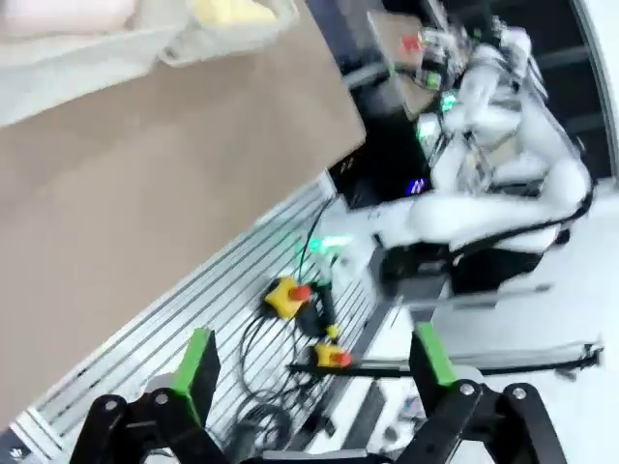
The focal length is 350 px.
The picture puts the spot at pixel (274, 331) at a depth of 821 mm.
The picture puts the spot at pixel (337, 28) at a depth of 2612 mm.
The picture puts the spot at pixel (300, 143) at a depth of 769 mm.
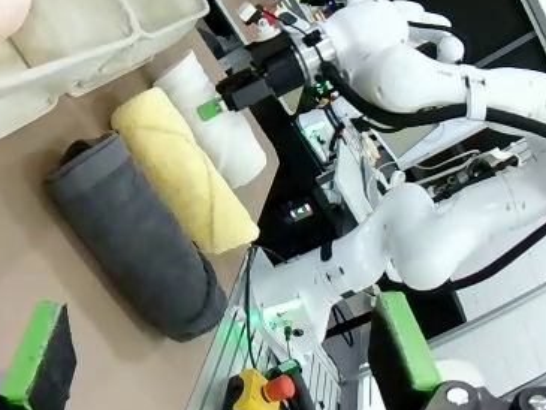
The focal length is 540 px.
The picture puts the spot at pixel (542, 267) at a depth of 3318 mm.
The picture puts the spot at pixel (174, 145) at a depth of 611 mm.
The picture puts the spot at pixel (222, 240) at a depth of 640 mm.
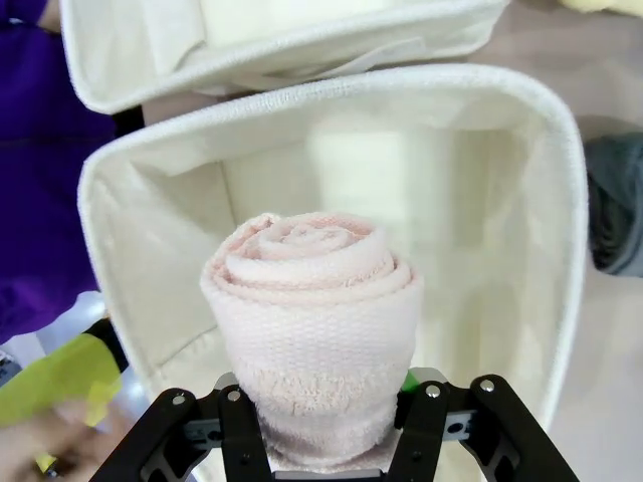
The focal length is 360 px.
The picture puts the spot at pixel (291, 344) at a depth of 89 mm.
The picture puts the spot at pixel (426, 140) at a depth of 222 mm.
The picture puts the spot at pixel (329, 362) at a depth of 90 mm.
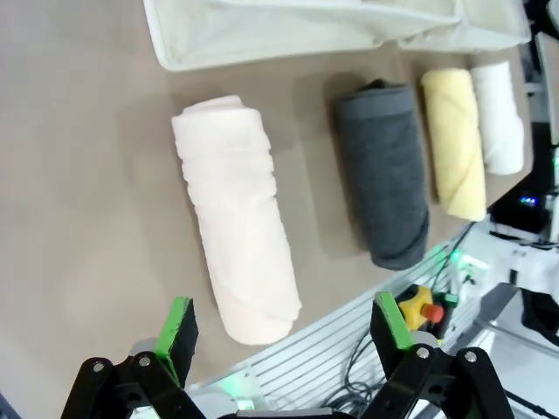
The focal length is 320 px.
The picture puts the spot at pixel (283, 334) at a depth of 278 mm.
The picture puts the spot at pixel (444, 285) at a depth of 743 mm.
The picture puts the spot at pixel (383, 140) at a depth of 302 mm.
